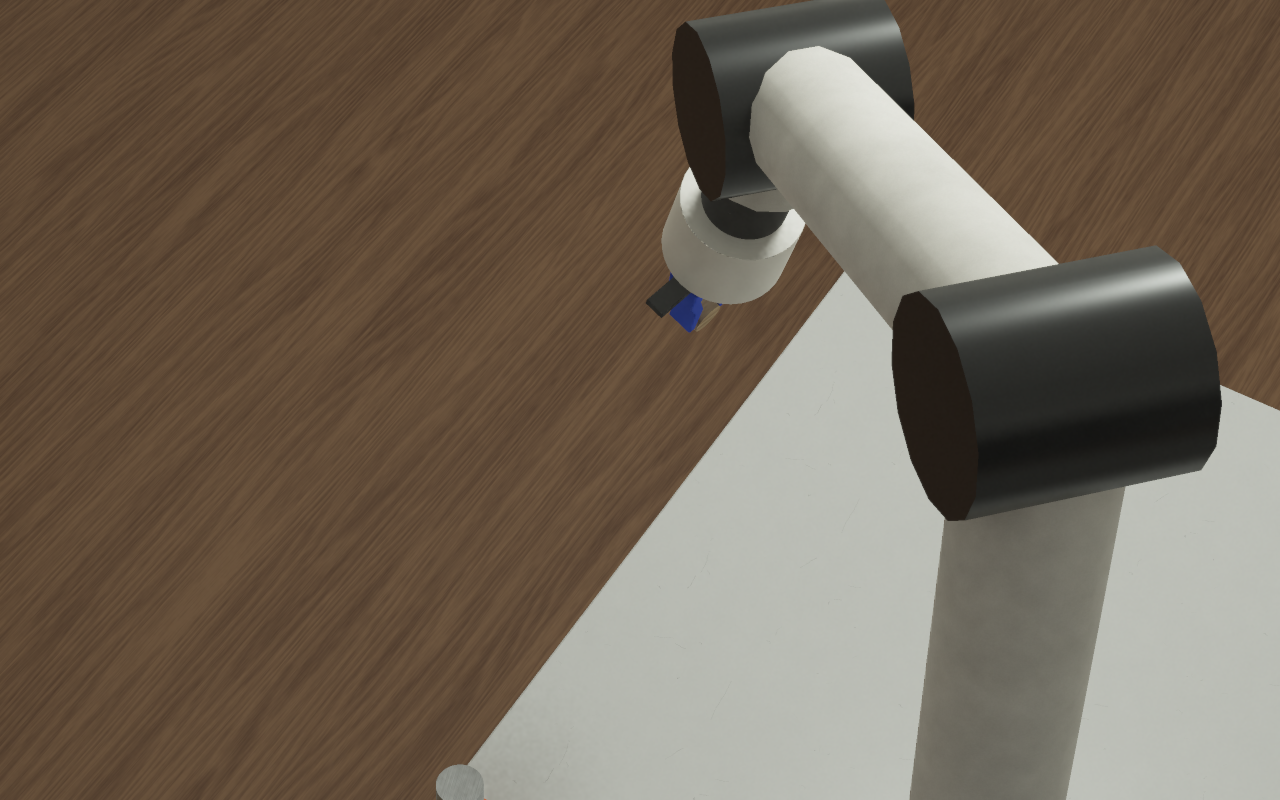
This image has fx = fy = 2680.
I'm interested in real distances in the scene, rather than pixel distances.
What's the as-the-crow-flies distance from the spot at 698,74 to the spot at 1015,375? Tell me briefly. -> About 0.46 m.
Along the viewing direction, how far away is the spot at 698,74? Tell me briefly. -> I'd say 1.57 m.
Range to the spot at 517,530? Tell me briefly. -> Maybe 3.07 m.
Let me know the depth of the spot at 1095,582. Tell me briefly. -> Somewhere near 1.28 m.
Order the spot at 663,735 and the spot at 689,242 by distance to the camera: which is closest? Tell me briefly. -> the spot at 689,242
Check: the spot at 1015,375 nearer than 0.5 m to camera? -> No
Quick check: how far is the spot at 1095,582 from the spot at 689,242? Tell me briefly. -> Close to 0.51 m.
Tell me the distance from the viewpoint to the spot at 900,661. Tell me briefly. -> Around 2.12 m.
